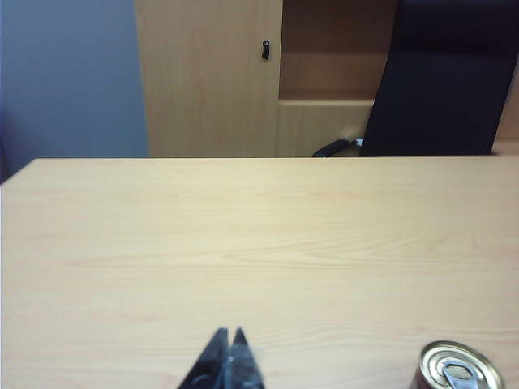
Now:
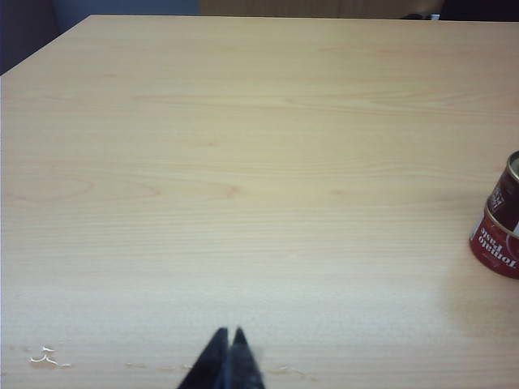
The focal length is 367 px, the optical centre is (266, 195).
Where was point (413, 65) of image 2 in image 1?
[340, 209]
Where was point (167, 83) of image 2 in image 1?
[109, 242]
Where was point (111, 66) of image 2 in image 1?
[52, 221]
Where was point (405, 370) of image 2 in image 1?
out of view
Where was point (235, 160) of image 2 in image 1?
[173, 338]
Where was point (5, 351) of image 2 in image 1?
out of view
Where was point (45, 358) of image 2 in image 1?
out of view
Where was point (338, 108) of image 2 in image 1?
[275, 262]
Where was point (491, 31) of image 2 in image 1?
[404, 167]
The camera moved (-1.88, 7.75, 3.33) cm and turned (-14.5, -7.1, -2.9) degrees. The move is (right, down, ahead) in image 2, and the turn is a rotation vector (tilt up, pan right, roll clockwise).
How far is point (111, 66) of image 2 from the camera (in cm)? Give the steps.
Match in image 1: (52, 221)
Lens distortion: small
With the camera's turn undone = (52, 221) rotated by (14.5, 7.1, 2.9) degrees = (108, 119)
Shift in y = 119 - 66 = 53 px
Pixels from centre = 119 - 195 = -76 px
Depth = (focal length · move down - pixels from centre · move ahead) / shift = (367 · 7.75 - (-76) · 3.33) / 53 = (2844.25 - (-253.08)) / 53 = 3097.33 / 53 = 58.4 cm
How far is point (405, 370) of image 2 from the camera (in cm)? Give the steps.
Match in image 1: out of view, so can't triangulate
Estimated depth ≈ 20.6 cm
